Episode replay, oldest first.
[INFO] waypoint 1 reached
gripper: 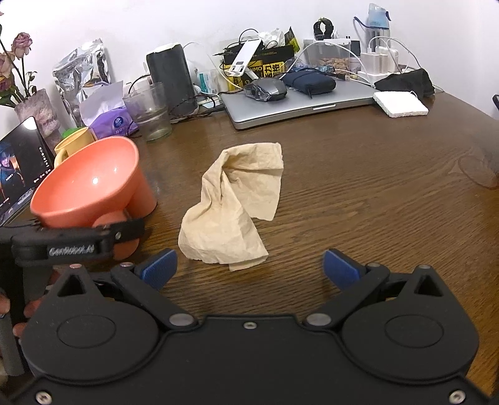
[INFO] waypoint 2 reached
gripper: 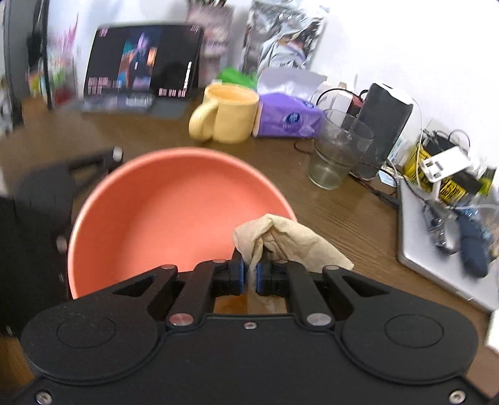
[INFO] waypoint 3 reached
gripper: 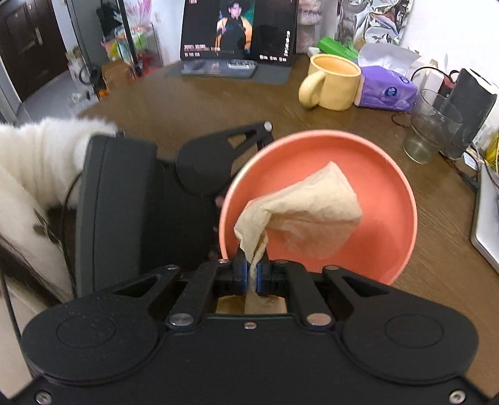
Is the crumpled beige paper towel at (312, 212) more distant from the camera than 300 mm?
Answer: no
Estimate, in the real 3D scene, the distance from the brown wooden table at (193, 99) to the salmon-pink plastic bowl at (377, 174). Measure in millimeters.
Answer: 368 mm
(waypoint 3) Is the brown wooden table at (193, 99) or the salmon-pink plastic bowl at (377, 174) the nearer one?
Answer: the salmon-pink plastic bowl
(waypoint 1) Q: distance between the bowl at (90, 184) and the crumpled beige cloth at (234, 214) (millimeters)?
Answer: 209 mm
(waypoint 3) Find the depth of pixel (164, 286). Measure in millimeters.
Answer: 73 mm
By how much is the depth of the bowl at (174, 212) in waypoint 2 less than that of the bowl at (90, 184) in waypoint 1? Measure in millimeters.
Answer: 98 mm
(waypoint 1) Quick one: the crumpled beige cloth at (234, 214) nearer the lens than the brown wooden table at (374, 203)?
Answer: yes
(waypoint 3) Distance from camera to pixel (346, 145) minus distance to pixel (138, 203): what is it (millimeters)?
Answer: 69 mm
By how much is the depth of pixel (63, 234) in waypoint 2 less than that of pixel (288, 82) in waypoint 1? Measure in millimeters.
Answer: 362 mm
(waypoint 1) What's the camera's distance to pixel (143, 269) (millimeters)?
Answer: 92 mm
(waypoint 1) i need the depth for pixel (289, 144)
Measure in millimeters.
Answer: 315 mm
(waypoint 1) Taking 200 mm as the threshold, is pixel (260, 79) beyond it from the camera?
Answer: yes
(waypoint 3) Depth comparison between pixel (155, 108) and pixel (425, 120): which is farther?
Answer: pixel (155, 108)
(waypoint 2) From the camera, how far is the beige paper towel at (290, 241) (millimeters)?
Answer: 115 mm
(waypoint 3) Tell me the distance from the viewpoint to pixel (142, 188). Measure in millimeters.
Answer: 91 mm
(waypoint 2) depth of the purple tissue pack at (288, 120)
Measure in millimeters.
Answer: 412 mm
